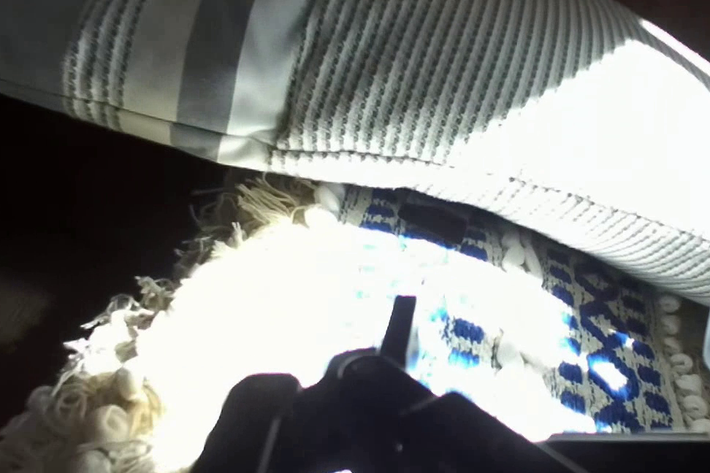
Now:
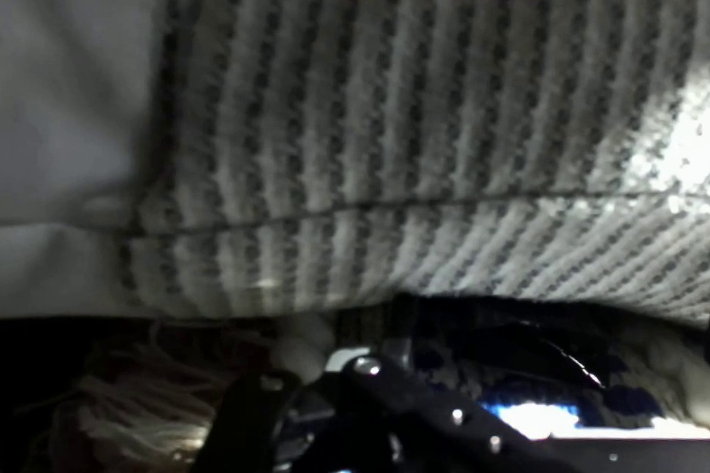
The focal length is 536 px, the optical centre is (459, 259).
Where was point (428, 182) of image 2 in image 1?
[372, 149]
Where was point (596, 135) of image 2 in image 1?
[436, 143]
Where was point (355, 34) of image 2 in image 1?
[354, 94]
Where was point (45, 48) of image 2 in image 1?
[257, 87]
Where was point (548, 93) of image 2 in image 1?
[419, 125]
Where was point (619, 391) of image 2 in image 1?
[470, 247]
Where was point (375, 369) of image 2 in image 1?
on the gripper
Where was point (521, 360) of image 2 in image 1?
[427, 222]
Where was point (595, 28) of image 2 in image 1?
[441, 105]
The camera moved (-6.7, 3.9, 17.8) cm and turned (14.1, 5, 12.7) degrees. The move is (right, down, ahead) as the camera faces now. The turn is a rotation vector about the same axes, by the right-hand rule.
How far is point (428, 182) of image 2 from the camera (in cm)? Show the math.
In image 1: (372, 149)
Lens distortion: small
Corrected for the turn = (372, 149) rotated by (-14.1, -5, -12.7) degrees = (317, 308)
Parallax in y = 308 - 182 = 126 px
Pixels from centre = 308 - 259 = 49 px
Depth = (focal length · move down - pixels from centre · move ahead) / parallax = (536 · 3.9 - 49 · 17.8) / 126 = (2090.4 - 872.2) / 126 = 1218.2 / 126 = 9.7 cm
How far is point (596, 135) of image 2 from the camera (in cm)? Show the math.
In image 1: (436, 143)
Lens distortion: small
Corrected for the turn = (436, 143) rotated by (-14.1, -5, -12.7) degrees = (380, 288)
Parallax in x = 380 - 596 = -216 px
Pixels from centre = 380 - 459 = -79 px
Depth = (focal length · move right - pixels from centre · move ahead) / parallax = (536 · (-6.7) - (-79) · 17.8) / (-216) = (-3591.2 - (-1406.2)) / (-216) = -2185 / (-216) = 10.1 cm
